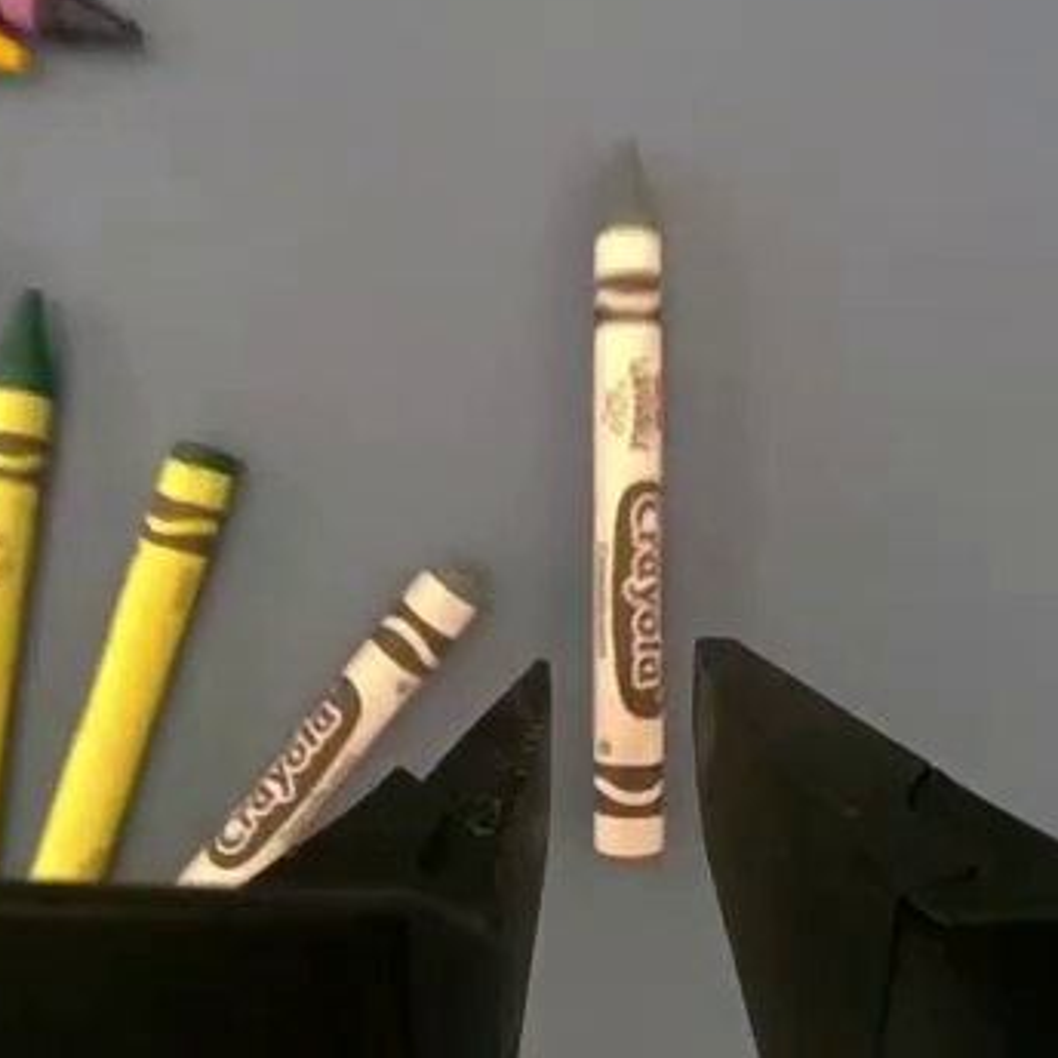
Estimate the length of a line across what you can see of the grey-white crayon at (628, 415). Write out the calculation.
Actual size ≈ 9.1 cm
Endpoints: (628, 149), (628, 859)
Size in pixels = 859 − 149 = 710 px
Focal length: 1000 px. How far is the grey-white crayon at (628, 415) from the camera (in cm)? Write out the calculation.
Depth = focal length × actual size / size in pixels = 1000 × 9.1 / 710 = 12.8 cm
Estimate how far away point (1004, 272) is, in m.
0.13
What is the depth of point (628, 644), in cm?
12.2
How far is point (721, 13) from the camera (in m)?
0.13
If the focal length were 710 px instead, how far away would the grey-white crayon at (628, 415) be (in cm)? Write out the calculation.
Depth = focal length × actual size / size in pixels = 710 × 9.1 / 710 = 9.1 cm
